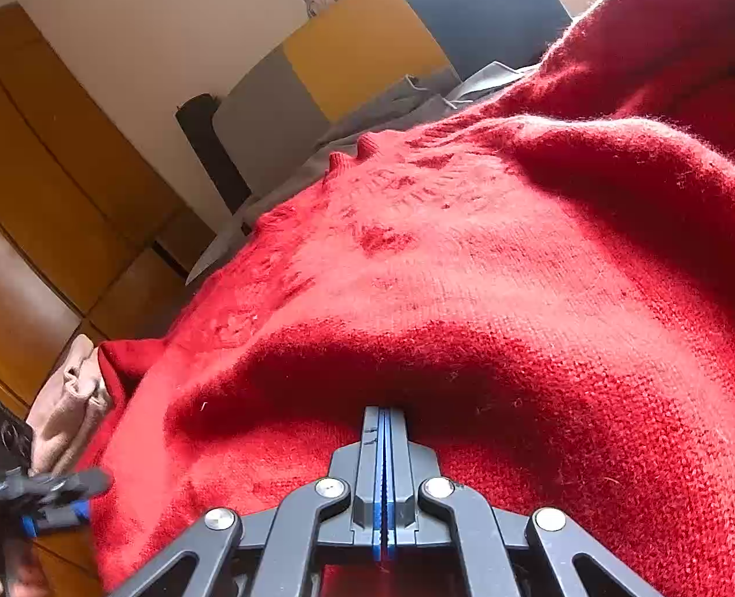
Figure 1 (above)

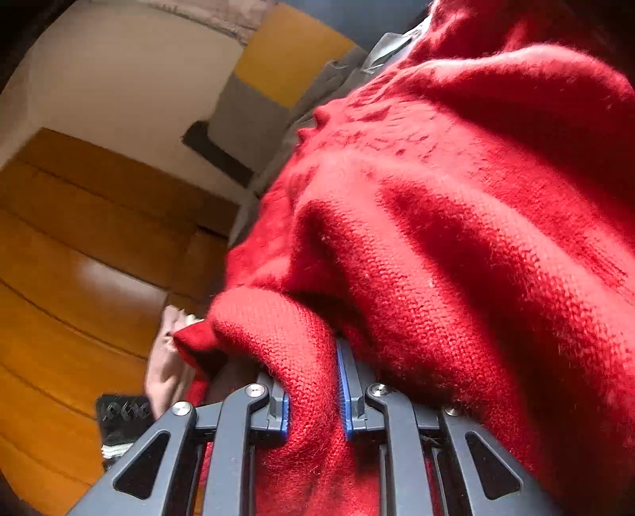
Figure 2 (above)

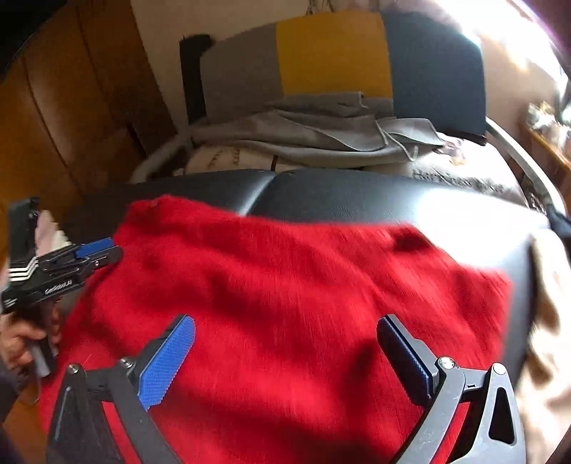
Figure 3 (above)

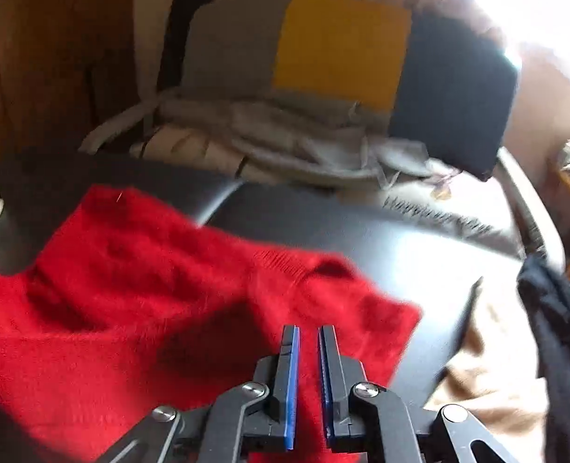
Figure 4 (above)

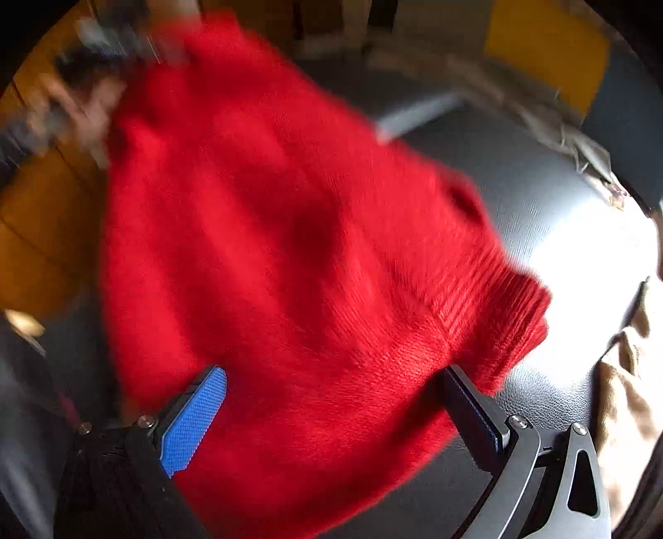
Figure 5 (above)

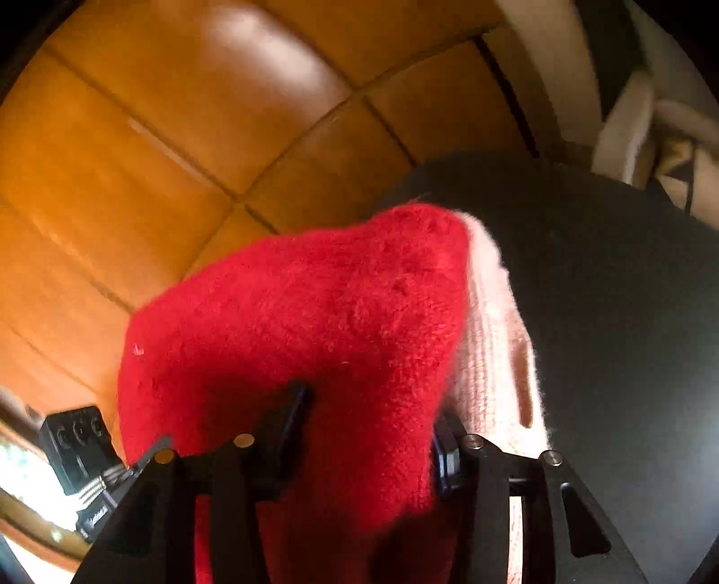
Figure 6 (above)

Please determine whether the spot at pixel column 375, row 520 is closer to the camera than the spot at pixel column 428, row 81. Yes.
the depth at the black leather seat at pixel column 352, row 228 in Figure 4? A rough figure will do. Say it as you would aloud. Thirty-seven centimetres.
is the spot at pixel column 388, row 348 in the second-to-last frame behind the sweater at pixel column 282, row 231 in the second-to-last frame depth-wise No.
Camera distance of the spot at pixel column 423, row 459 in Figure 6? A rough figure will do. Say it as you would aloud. Eight centimetres.
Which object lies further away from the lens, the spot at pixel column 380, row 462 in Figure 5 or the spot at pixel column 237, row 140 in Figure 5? The spot at pixel column 237, row 140 in Figure 5.
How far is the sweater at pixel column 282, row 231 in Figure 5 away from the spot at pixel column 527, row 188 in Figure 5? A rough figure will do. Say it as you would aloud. Twenty-five centimetres.
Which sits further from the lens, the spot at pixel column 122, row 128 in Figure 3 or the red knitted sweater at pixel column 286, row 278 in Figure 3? The spot at pixel column 122, row 128 in Figure 3.
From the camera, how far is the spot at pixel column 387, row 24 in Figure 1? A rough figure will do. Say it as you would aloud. Seventy-two centimetres.
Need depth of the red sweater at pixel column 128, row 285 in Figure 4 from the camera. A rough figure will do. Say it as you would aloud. Twenty-four centimetres.
